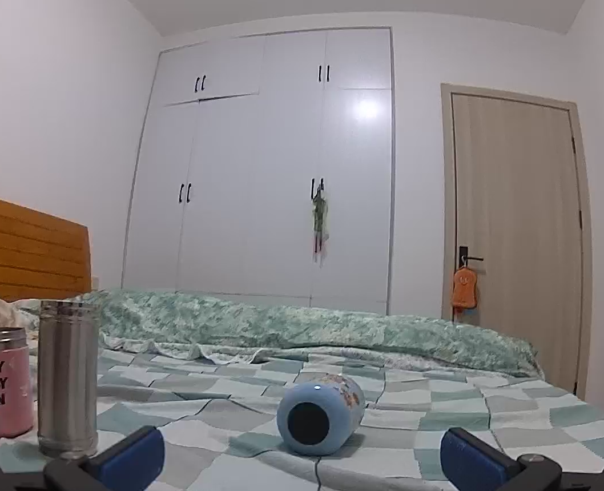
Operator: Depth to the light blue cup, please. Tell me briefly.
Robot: About 0.41 metres.
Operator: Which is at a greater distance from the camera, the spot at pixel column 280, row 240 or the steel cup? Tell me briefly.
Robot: Probably the spot at pixel column 280, row 240.
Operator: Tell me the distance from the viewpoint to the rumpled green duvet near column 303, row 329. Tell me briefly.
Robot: Somewhere near 1.21 metres.
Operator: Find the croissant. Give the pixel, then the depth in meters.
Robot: I can't answer that: there isn't a croissant in the photo.
